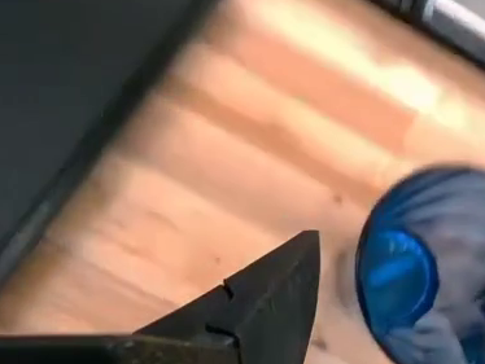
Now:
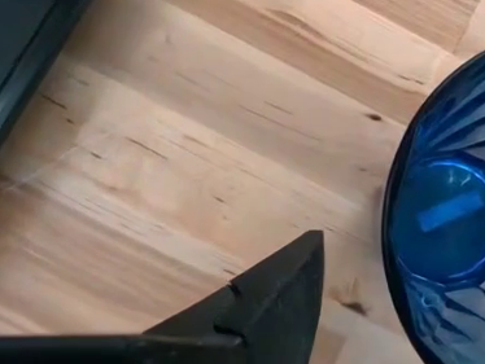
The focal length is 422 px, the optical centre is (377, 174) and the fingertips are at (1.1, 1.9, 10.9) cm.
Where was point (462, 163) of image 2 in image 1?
[403, 235]
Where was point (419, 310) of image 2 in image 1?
[381, 335]
